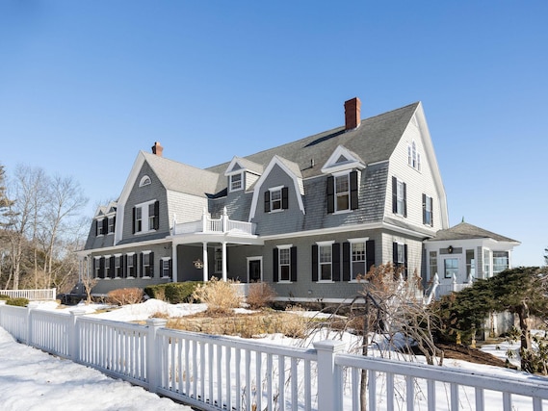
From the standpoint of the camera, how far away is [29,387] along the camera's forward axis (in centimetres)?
555

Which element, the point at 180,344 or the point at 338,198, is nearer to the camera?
the point at 180,344

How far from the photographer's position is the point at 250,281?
20527 millimetres

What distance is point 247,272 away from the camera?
2062 centimetres

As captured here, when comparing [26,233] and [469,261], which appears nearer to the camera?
[469,261]

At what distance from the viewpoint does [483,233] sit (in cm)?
1747

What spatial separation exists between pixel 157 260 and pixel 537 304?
63.4ft

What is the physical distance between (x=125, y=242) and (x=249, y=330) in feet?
57.1

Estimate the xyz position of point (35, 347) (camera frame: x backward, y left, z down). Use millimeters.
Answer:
(-9213, 5512, 3291)

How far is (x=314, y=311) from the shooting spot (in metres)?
16.3

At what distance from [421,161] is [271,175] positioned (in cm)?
773

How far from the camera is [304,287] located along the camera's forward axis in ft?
58.4

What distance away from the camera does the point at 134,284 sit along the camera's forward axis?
961 inches

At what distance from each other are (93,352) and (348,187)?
1235 centimetres

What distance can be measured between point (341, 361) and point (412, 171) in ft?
55.8

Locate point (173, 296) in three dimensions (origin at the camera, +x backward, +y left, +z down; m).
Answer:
(-18.28, 4.60, 4.20)

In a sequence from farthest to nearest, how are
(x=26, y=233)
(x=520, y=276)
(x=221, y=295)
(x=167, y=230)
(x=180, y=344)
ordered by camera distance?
(x=26, y=233), (x=167, y=230), (x=221, y=295), (x=520, y=276), (x=180, y=344)

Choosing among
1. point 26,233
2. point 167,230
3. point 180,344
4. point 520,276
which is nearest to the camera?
point 180,344

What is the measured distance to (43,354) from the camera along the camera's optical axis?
822 centimetres

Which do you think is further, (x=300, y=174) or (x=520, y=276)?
(x=300, y=174)

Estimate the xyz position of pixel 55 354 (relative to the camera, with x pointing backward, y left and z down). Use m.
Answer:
(-8.27, 4.53, 3.09)

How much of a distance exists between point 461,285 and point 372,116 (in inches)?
367

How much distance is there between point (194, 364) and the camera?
4786 mm
